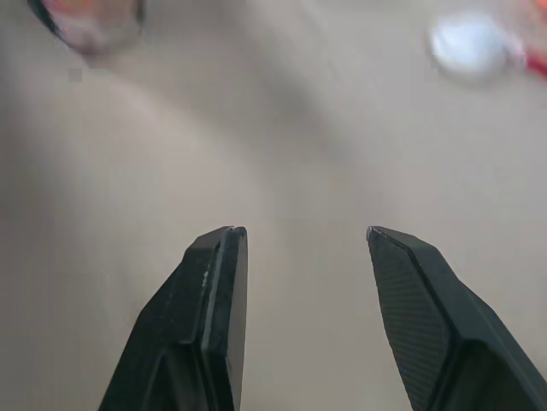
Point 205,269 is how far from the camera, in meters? 0.069
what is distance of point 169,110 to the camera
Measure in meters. 0.223
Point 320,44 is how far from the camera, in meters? 0.280
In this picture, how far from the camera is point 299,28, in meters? 0.288
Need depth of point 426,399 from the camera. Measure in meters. 0.065
